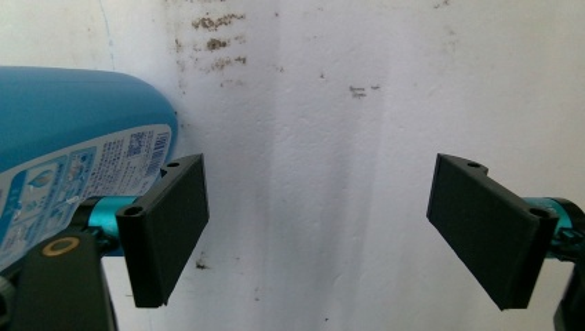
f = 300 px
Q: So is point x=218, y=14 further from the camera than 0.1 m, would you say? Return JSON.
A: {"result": true}
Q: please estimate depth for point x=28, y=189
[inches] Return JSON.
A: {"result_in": 3.4}
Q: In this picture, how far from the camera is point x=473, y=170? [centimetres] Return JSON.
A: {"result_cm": 8.9}
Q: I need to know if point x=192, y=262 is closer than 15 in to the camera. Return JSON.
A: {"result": true}
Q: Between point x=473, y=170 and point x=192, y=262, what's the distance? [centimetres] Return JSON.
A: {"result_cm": 17.1}
